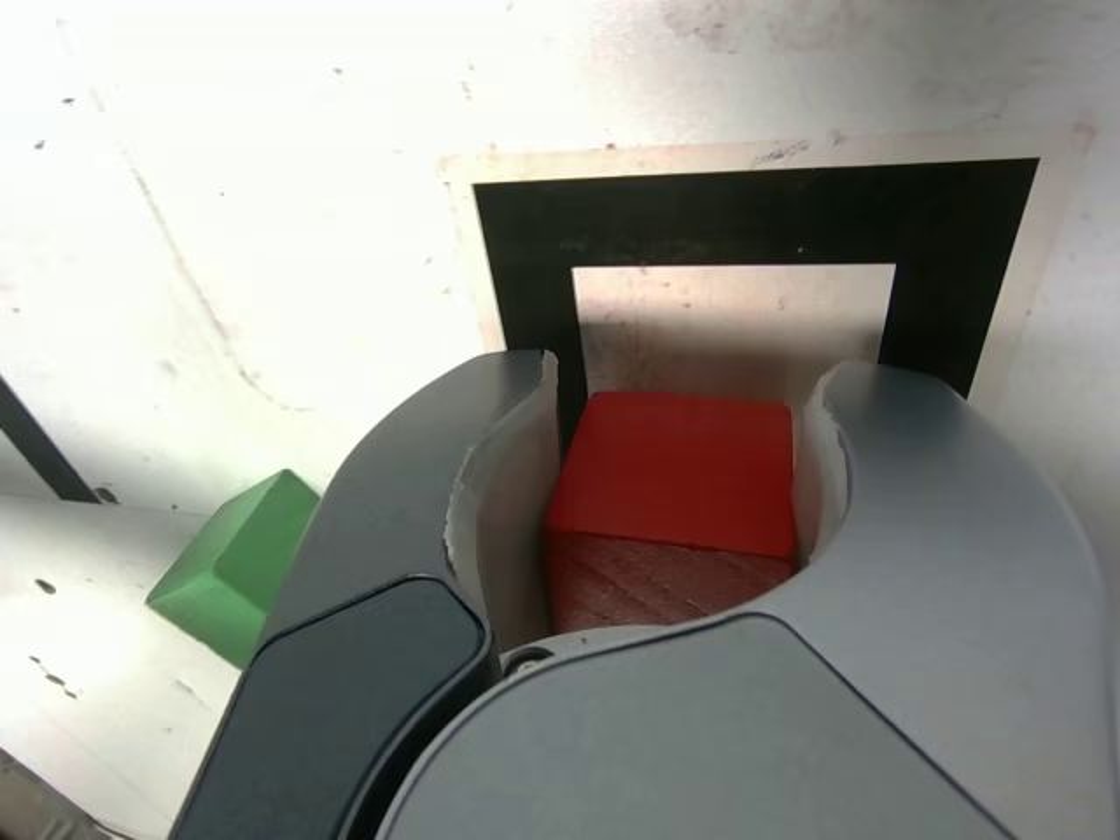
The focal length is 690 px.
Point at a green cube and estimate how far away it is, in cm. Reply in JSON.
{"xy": [237, 560], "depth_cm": 18.5}
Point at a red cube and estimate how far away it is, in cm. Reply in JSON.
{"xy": [674, 499], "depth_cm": 11.4}
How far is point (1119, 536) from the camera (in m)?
0.15
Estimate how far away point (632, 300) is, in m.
0.14
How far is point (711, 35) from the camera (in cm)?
10.8
